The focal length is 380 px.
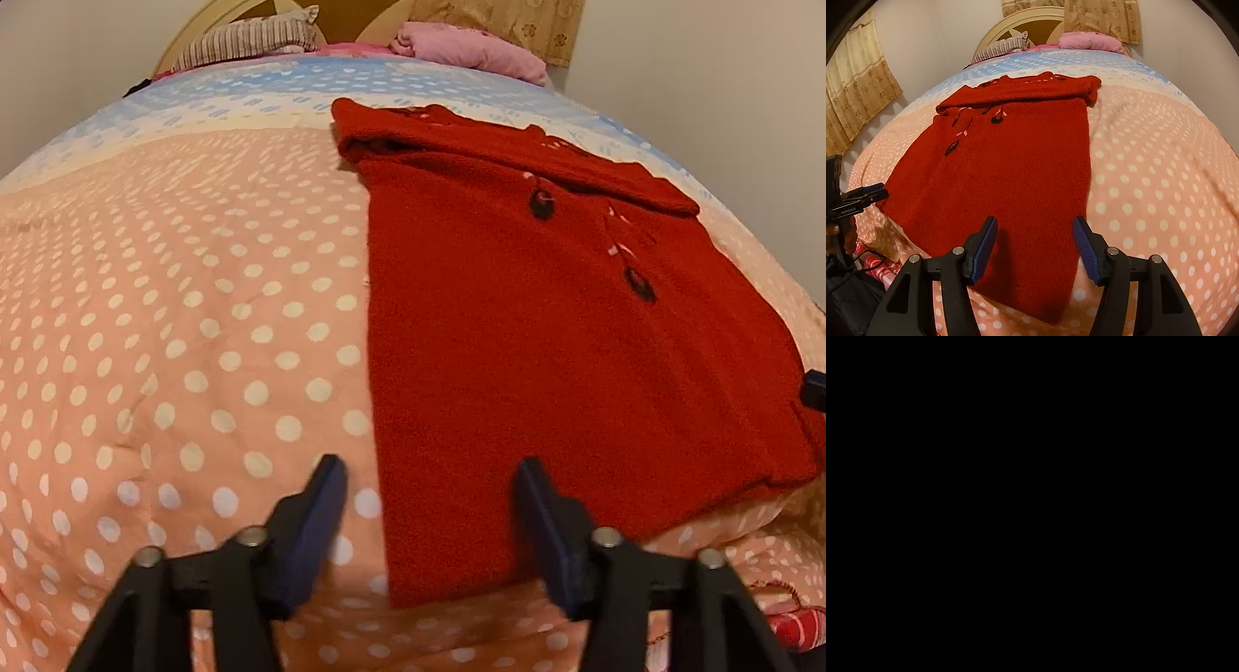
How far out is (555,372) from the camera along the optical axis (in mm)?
143

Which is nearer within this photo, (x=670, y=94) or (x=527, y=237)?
(x=527, y=237)

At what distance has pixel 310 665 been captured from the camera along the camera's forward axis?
77mm

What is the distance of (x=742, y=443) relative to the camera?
127mm

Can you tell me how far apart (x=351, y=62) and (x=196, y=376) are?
106.8 cm

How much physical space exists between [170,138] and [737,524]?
1.910 feet

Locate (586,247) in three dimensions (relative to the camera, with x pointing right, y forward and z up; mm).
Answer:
(105, 210, 56)

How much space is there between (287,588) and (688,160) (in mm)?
2113

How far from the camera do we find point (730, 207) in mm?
1161

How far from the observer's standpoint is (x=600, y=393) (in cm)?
13.9

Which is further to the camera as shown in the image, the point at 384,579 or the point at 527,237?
the point at 527,237

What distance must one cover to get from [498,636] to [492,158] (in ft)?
0.962

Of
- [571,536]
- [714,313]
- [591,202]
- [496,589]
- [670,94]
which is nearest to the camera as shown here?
[571,536]

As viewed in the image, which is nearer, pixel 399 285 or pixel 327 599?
pixel 327 599

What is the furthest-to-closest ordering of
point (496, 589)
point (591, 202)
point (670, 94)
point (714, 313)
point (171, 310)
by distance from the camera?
1. point (670, 94)
2. point (591, 202)
3. point (714, 313)
4. point (171, 310)
5. point (496, 589)

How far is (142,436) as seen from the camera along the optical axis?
107 millimetres

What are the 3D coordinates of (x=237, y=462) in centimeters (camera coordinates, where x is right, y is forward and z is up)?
(-5.7, 10.8, -4.0)

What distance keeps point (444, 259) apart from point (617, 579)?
15.2 cm

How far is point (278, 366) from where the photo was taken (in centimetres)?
13.5

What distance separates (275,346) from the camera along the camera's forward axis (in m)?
0.141

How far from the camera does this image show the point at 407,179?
0.233 meters

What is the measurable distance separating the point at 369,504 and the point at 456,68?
1348 millimetres

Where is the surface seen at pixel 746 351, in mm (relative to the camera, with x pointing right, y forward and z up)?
(219, 177, -4)
